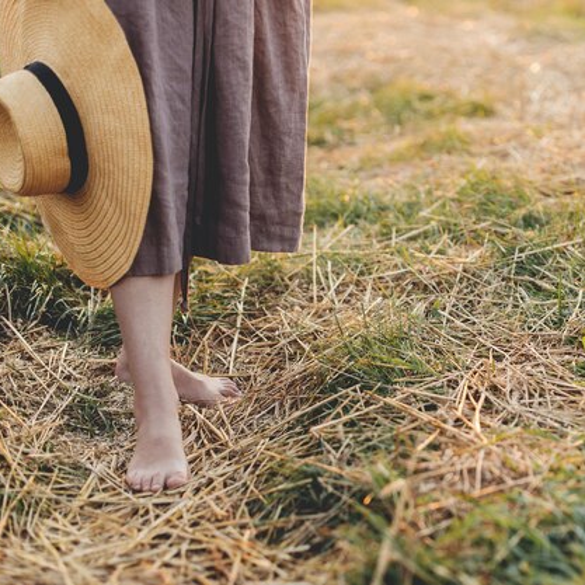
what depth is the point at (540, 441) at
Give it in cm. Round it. 163 cm
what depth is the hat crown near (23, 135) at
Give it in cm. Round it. 166 cm
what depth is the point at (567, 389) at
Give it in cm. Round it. 182 cm
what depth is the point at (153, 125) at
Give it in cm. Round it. 169 cm
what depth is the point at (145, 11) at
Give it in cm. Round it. 166 cm
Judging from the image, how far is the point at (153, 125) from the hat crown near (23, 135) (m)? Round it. 0.17 m
